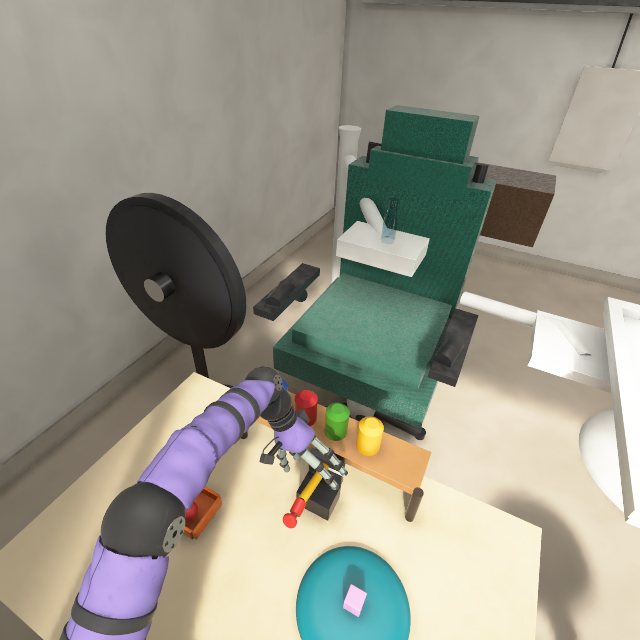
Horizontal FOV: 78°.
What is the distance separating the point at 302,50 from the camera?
2.956 m

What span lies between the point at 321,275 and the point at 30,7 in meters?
2.433

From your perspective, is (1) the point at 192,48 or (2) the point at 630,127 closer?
(1) the point at 192,48

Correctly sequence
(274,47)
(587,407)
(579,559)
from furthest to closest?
(274,47)
(587,407)
(579,559)

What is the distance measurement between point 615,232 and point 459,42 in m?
2.006

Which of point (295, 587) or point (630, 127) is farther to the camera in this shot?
point (630, 127)

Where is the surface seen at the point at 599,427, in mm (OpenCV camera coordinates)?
(1577, 607, 2232)

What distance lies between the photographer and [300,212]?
12.231 ft

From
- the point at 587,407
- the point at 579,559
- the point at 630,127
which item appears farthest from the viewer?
the point at 630,127

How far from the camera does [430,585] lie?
0.870 meters

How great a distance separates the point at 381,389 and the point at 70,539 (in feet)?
3.661

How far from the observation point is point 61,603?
0.818 metres

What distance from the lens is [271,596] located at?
0.842 meters

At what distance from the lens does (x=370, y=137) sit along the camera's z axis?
12.488 feet

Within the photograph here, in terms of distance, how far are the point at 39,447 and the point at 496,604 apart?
2.102 m

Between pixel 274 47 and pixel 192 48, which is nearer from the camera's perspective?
pixel 192 48

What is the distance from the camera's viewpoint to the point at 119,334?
2230 mm

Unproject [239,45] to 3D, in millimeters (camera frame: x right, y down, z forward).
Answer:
(-482, -1643, 2368)

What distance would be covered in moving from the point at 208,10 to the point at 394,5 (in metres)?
1.826

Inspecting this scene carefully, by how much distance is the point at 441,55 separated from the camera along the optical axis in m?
3.201

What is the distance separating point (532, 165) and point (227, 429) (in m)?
3.632

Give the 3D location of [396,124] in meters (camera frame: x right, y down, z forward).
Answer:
(0.322, -0.822, 1.664)

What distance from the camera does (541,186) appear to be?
1.875 m
